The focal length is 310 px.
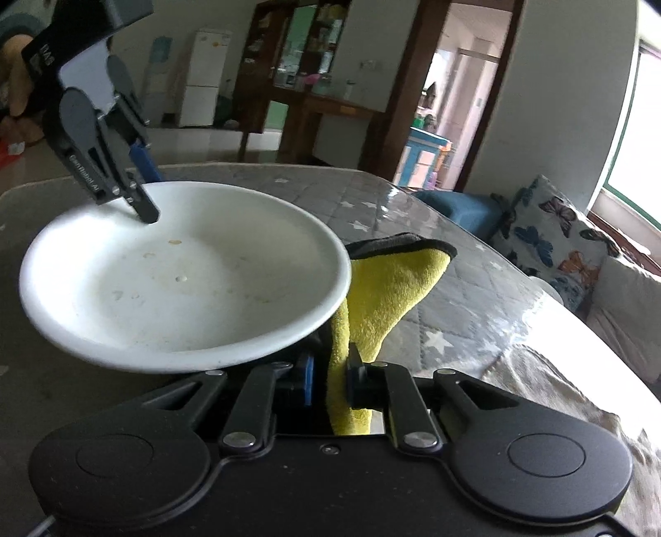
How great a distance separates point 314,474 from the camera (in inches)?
1.85

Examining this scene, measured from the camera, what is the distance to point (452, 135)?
3.540 meters

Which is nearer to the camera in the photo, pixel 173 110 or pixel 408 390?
pixel 408 390

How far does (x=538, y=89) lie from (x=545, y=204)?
76.1 cm

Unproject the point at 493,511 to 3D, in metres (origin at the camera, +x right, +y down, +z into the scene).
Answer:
(0.027, 0.039, 0.034)

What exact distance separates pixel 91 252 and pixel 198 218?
0.102m

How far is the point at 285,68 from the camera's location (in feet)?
11.432

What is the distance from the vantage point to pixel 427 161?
3.052 m

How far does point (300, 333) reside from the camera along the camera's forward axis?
0.128 metres

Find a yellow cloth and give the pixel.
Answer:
(388, 280)

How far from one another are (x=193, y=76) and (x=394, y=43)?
258.7 centimetres

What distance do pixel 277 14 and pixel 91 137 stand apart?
14.494 feet

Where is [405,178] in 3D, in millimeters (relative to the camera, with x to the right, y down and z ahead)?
(775, -987, 3007)

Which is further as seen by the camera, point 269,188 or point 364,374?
point 269,188

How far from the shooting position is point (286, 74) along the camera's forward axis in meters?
3.545

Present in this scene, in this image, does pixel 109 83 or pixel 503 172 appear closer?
pixel 109 83

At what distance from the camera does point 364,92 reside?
7.244 ft

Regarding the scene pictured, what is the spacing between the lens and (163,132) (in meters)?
3.096
